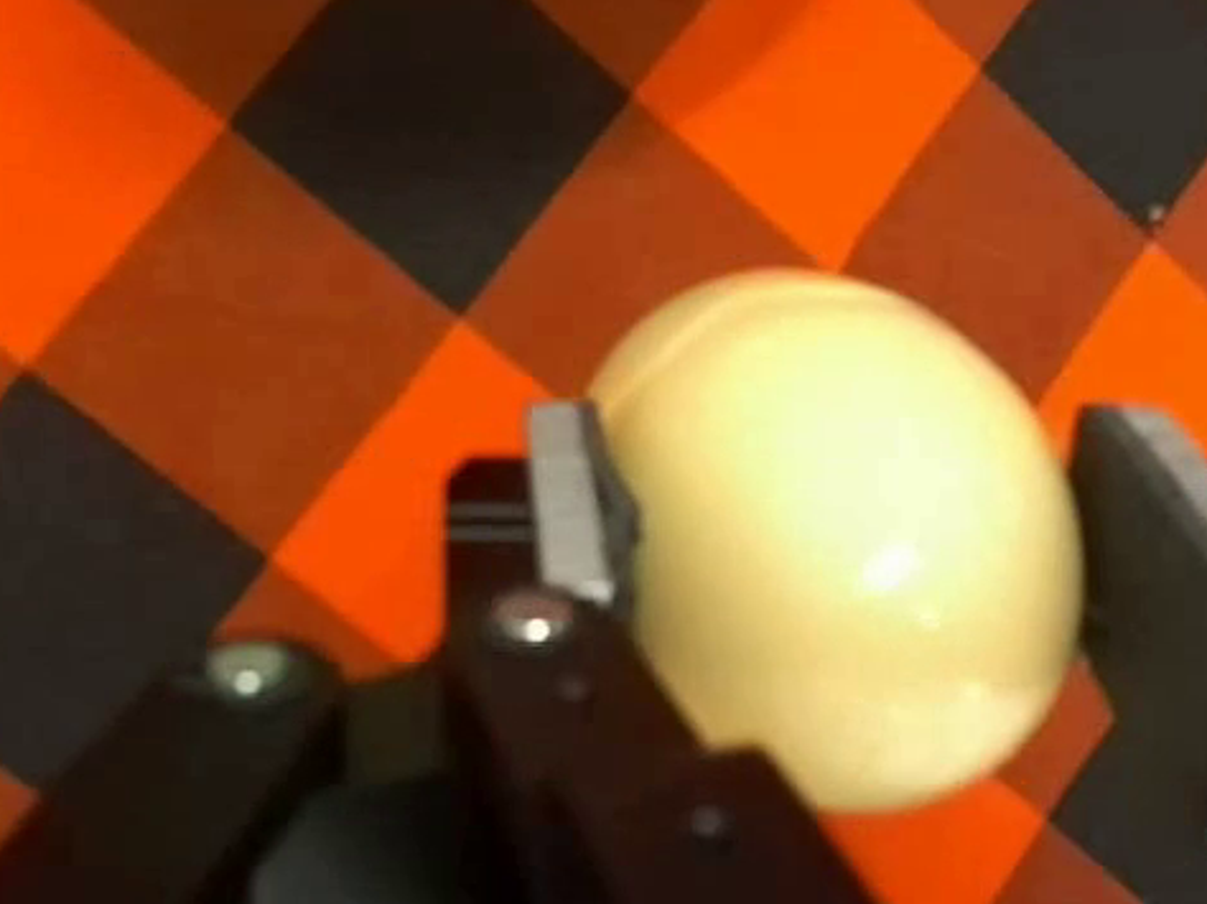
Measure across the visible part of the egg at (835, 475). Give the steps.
Real size ~ 4.7 cm
Edge pixels: (796, 272), (901, 809)
Apparent size = sqrt((901 - 796)**2 + (809 - 272)**2) = 547 px
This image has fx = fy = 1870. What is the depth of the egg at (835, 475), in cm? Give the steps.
Distance from the camera = focal length * real size / apparent size = 1870 * 4.7 / 547 = 16.1 cm
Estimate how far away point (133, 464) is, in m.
0.233
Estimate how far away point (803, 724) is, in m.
0.152
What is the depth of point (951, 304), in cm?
27.5
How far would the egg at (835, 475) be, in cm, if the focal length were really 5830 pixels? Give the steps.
Distance from the camera = focal length * real size / apparent size = 5830 * 4.7 / 547 = 50.1 cm
